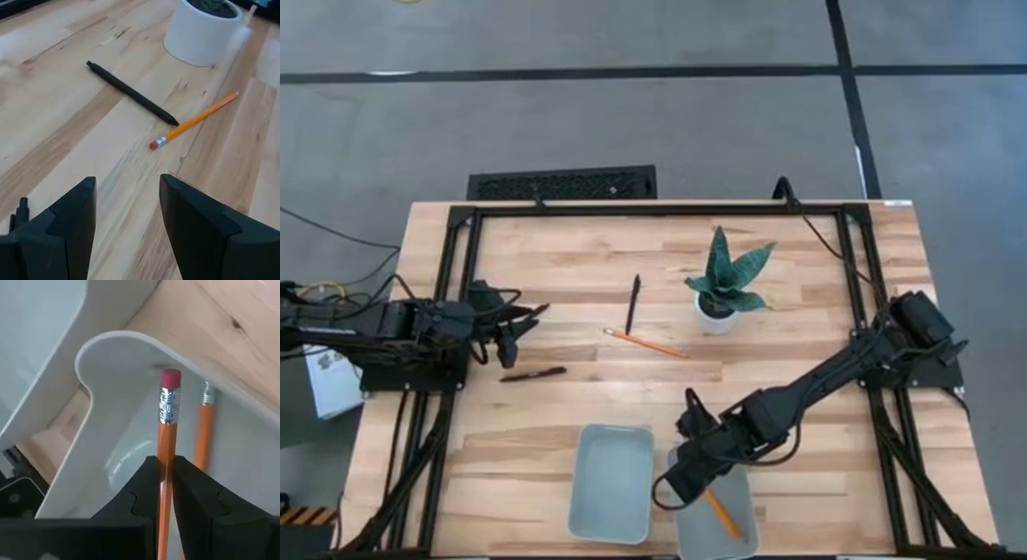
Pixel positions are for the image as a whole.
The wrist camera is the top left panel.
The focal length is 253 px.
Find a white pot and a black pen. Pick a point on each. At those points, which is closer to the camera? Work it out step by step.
White pot: at (202, 31), depth ≈ 35.6 cm
Black pen: at (132, 93), depth ≈ 31.6 cm
Compare the depths: 31.6 < 35.6
Closer to the camera: black pen
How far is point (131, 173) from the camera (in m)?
0.249
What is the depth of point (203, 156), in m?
0.281
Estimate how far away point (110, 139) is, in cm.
27.1
